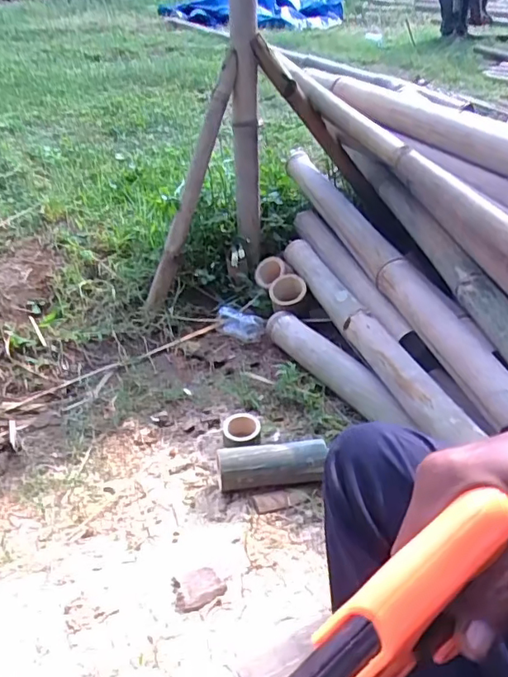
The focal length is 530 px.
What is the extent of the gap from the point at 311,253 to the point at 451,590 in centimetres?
101.5

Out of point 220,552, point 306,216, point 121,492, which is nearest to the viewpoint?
point 220,552

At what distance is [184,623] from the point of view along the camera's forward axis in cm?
63.3

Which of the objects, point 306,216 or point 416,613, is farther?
point 306,216

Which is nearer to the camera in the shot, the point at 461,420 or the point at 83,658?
the point at 83,658

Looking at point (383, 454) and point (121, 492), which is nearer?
point (383, 454)

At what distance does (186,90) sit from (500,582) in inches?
97.25

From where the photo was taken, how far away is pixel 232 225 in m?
1.288

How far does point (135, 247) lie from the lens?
1.280 meters

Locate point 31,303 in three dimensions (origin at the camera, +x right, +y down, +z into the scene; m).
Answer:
(-0.489, -0.077, 1.166)

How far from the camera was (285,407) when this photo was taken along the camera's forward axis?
3.157 ft

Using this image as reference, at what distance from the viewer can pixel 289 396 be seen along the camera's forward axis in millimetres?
974

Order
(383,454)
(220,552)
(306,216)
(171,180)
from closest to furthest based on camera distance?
(383,454)
(220,552)
(306,216)
(171,180)

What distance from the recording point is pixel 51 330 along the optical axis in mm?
1110

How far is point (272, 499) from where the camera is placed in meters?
0.774

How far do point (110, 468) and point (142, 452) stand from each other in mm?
59

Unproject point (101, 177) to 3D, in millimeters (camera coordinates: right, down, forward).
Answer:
(-444, -466, 1539)

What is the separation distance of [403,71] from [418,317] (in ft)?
7.021

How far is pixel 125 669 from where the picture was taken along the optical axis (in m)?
0.590

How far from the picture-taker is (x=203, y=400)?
983 mm

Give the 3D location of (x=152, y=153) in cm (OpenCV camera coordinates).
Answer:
(-34.0, -61.7, 177.3)

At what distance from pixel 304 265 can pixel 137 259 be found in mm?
401

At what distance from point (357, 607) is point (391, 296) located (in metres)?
0.816
